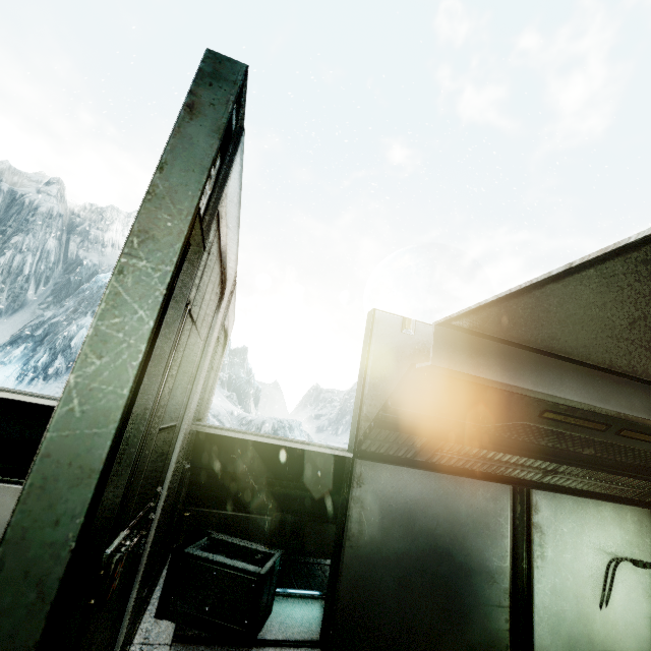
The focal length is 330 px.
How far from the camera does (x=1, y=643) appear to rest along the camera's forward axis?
25.4 inches

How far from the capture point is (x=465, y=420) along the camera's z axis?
2.42 meters

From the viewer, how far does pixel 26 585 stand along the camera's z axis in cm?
68

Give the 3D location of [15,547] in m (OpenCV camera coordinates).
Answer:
(-0.65, 0.47, 0.69)

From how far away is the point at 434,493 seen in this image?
2.83m

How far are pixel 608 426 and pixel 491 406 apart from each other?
1.03 m

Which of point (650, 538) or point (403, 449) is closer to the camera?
point (403, 449)

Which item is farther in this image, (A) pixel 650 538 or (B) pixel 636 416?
(A) pixel 650 538

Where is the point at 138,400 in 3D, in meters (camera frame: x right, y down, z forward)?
(-0.60, 0.24, 1.04)

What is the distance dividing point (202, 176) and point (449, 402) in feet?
6.73

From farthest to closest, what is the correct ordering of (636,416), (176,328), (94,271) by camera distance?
(94,271) → (636,416) → (176,328)

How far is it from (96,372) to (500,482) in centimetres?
338

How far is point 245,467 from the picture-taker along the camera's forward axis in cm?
363

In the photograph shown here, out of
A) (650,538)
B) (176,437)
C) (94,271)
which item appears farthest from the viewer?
(94,271)

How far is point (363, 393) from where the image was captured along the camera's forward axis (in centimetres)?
288

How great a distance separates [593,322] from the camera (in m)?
1.60

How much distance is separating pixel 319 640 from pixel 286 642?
25cm

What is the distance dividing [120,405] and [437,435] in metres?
2.28

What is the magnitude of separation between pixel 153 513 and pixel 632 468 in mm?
3868

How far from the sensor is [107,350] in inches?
32.4

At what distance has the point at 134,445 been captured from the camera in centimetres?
101

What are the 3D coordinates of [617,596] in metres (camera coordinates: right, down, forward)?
(2.76, 2.56, 3.07)

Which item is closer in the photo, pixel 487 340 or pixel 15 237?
pixel 487 340
